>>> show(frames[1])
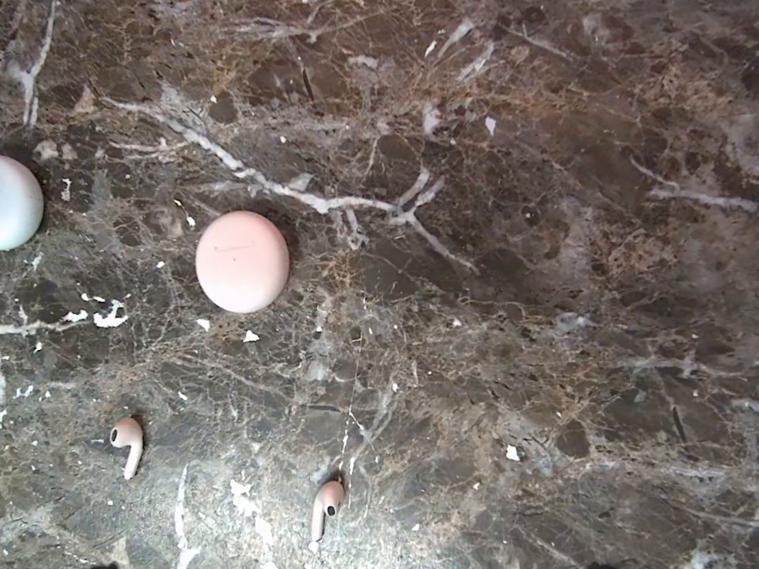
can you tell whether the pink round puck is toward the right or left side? left
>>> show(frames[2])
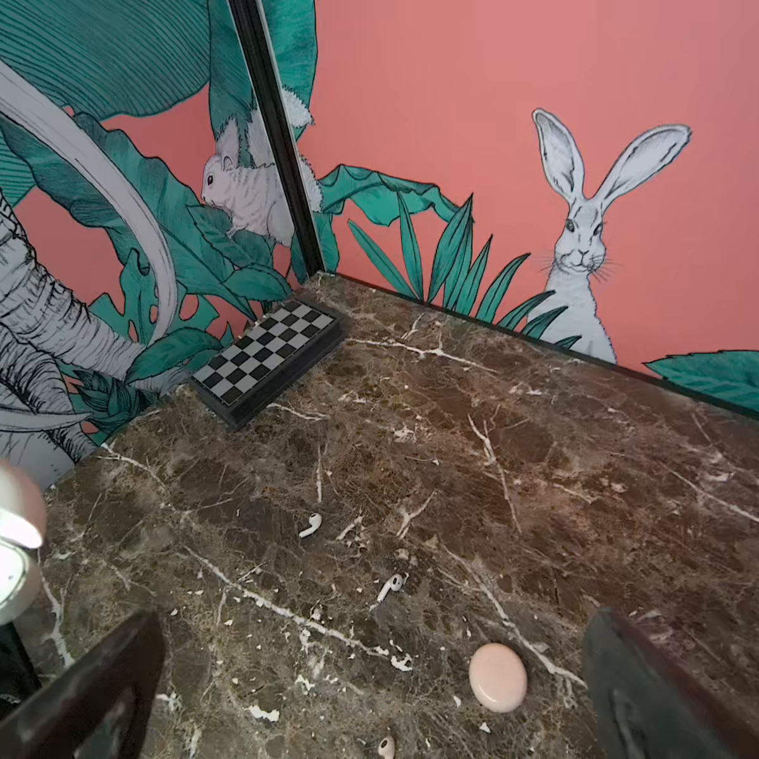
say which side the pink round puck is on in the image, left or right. right
